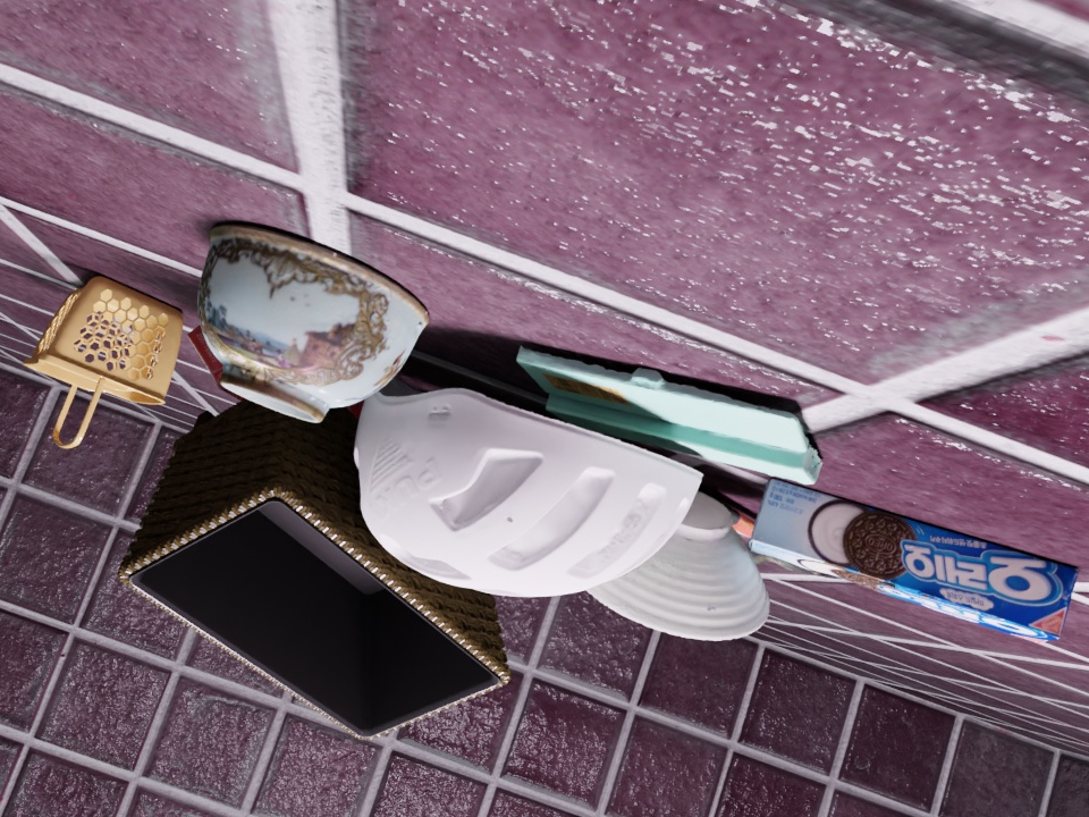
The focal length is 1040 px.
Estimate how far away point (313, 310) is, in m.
0.655
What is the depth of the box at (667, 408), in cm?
69.8
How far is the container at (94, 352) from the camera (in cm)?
107.0
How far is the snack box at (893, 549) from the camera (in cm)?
80.6
